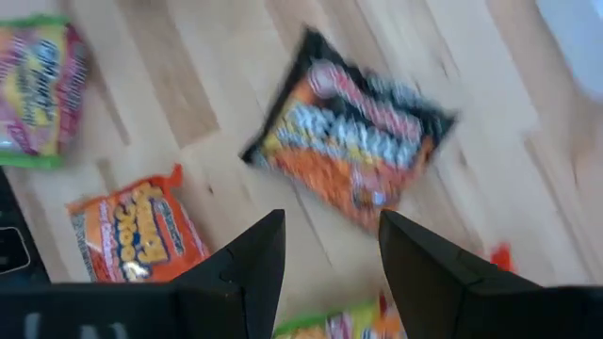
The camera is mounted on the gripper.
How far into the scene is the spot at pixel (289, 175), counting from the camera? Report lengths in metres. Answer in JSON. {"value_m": 0.252}
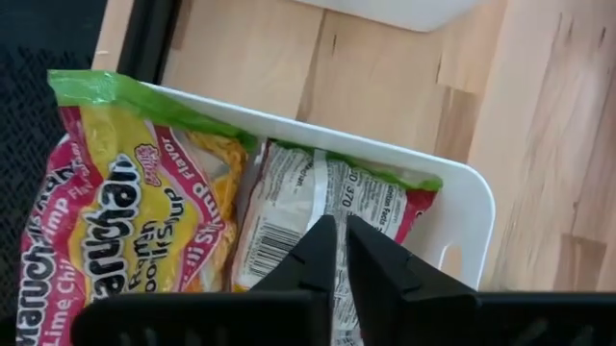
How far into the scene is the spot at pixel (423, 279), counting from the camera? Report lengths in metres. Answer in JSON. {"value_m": 0.062}
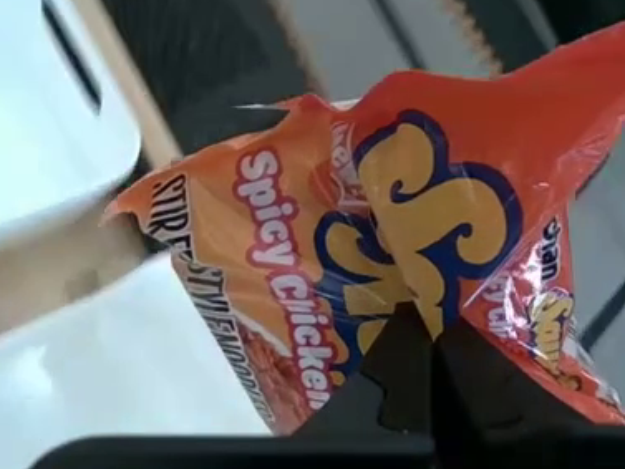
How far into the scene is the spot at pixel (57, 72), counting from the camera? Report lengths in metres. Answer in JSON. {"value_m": 0.286}
